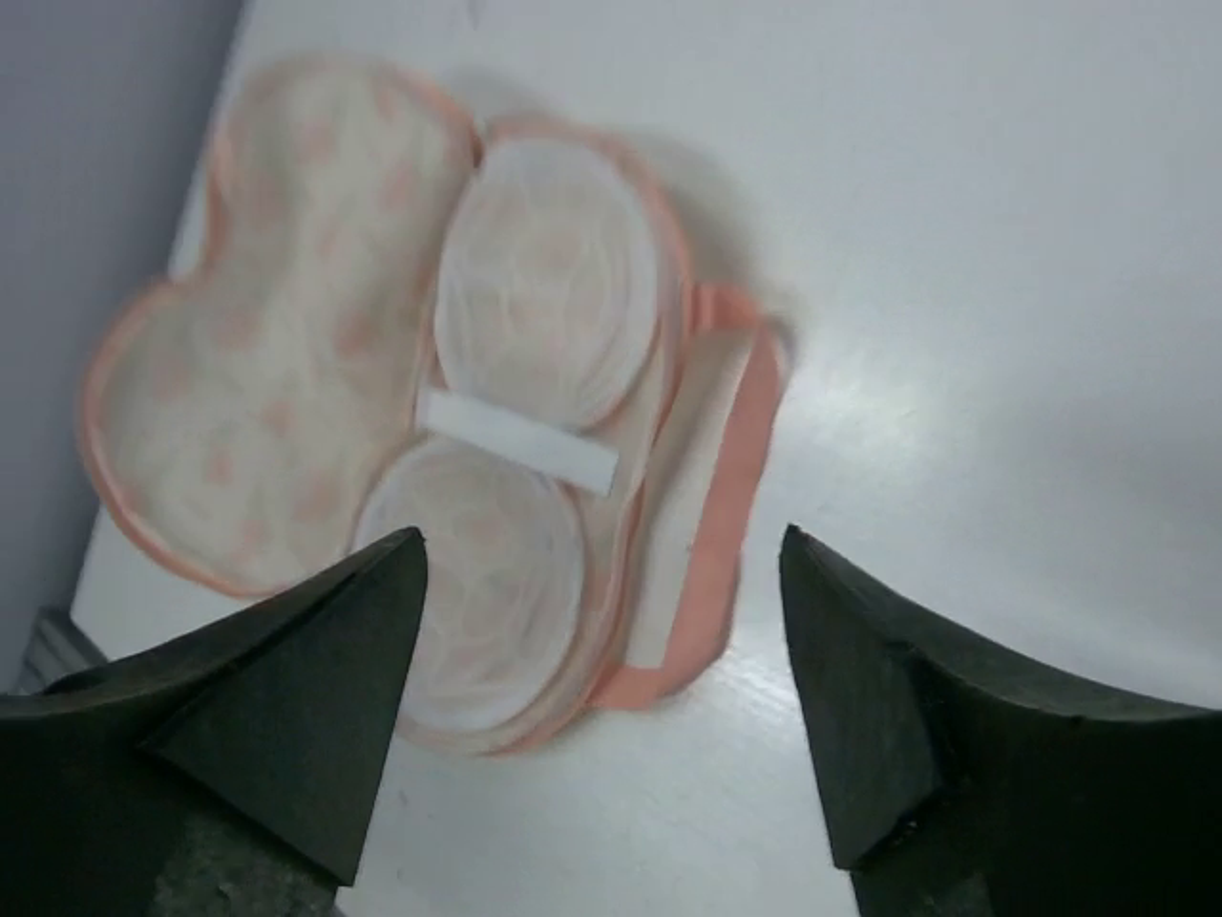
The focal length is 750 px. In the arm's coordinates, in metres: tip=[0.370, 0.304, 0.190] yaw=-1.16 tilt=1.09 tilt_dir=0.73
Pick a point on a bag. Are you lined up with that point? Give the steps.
Bag: at (287, 383)
Going straight down, the gripper lands at: (849, 550)
Offset right in the image ≈ -0.322 m
Offset up in the image ≈ 0.099 m
Image right, in the arm's axes = (cos(yaw), sin(yaw)) = (cos(-1.16), sin(-1.16)) = (0.399, -0.917)
Image up, in the arm's axes = (-sin(yaw), cos(yaw)) = (0.917, 0.399)
Move = offset right * image right + offset up * image up = -0.322 * (0.399, -0.917) + 0.099 * (0.917, 0.399) = (-0.038, 0.335) m
Goal = tip + move = (0.370, 0.304) + (-0.038, 0.335) = (0.332, 0.639) m
Length of the move = sqrt((-0.038)^2 + 0.335^2) = 0.337 m
Lined up (within 0.02 m)? 0.337 >= 0.02, so no
